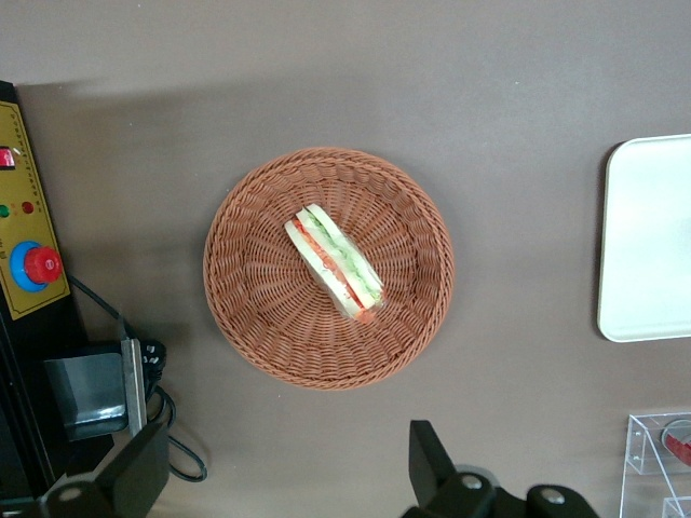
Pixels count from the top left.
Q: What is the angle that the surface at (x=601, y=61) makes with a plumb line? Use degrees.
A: 90 deg
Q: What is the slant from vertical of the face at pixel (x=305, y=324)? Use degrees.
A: 87 deg
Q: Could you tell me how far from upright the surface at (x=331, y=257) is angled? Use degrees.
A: 46 deg
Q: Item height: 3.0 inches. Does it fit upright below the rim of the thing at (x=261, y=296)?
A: No
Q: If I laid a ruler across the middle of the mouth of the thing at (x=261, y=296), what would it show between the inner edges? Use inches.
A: 10.7 inches
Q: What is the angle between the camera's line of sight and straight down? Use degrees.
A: 12 deg
